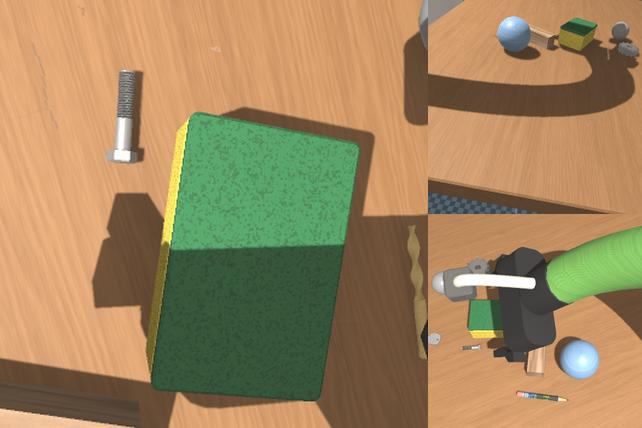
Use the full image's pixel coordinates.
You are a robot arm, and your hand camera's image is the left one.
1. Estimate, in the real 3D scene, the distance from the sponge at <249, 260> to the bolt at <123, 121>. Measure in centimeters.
Approx. 6.9 cm
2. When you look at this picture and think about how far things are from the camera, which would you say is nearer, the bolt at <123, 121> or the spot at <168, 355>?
The spot at <168, 355>
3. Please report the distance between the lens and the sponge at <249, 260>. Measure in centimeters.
Approx. 17.2 cm
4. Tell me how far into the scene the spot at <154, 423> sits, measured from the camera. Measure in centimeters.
Approx. 20.9 cm
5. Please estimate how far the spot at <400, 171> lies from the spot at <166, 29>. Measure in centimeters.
Approx. 11.0 cm
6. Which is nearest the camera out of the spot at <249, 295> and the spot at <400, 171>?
The spot at <249, 295>
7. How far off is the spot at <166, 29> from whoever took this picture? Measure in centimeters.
Approx. 20.5 cm
